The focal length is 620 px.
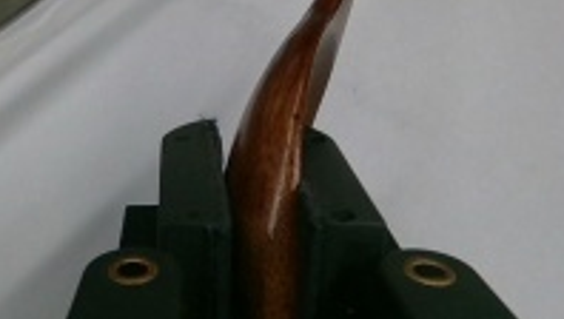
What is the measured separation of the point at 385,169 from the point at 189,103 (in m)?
0.061

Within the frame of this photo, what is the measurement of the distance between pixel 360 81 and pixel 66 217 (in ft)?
0.327

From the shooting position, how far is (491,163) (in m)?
0.192

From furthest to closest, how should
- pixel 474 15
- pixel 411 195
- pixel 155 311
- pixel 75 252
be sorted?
1. pixel 474 15
2. pixel 411 195
3. pixel 75 252
4. pixel 155 311

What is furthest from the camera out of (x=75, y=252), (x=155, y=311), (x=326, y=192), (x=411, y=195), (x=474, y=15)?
(x=474, y=15)

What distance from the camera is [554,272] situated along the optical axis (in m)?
0.177

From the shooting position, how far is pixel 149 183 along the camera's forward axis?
0.559ft

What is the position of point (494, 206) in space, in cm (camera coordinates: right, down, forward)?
(5.8, 1.3, 18.5)

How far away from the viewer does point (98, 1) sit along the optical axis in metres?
0.202

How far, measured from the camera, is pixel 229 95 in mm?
190

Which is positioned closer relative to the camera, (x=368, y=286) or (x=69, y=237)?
(x=368, y=286)

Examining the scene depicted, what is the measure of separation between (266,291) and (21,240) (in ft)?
0.324

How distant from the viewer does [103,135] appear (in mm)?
176

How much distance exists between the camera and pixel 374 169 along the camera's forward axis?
0.606ft

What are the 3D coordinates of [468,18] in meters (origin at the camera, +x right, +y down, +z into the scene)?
(0.063, -0.049, 0.222)

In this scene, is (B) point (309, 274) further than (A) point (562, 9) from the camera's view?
No

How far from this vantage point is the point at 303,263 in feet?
0.268

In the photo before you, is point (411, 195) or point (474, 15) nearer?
point (411, 195)

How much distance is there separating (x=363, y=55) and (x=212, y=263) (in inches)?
5.52

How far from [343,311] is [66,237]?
101 millimetres

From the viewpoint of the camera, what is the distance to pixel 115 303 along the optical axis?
65mm

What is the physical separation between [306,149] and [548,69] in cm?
14.6

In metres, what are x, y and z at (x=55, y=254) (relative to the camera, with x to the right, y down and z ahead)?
(-0.059, 0.025, 0.156)
